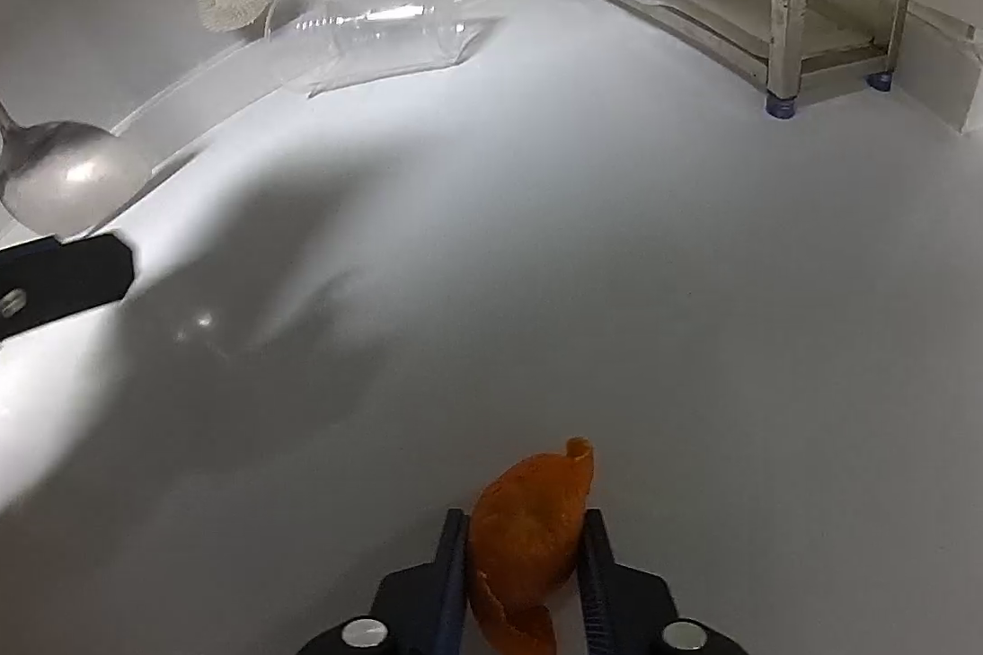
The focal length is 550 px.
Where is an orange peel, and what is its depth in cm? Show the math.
Position in the image: (528, 537)
Edges: (499, 654), (540, 453)
Size in the image = sqrt((540 - 499)^2 + (654 - 453)^2) = 205 px
True size: about 4.4 cm
Distance = focal length * true size / size in the image = 550 * 4.4 / 205 = 11.8 cm
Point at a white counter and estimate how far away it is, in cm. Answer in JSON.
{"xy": [789, 349], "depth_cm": 14.0}
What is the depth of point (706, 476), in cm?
12.9
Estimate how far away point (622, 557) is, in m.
0.125
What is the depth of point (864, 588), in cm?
10.7
